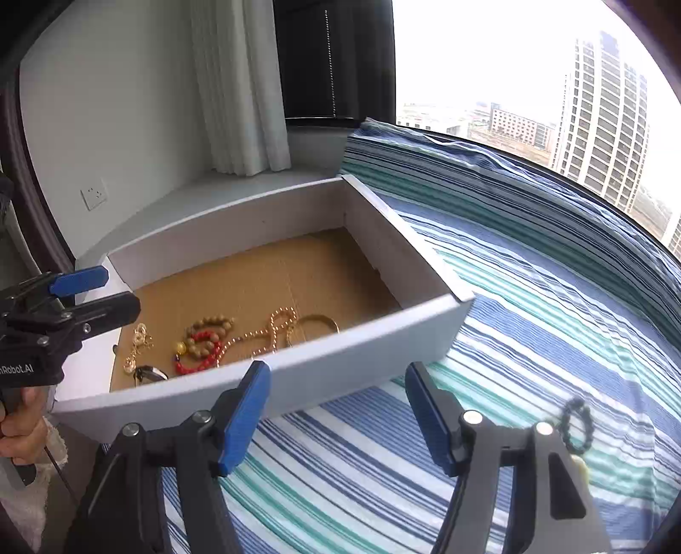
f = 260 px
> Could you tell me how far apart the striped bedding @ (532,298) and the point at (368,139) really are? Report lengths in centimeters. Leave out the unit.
51.4
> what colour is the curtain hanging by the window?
white
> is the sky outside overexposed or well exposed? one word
Overexposed
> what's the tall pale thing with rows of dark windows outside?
It's a high-rise building.
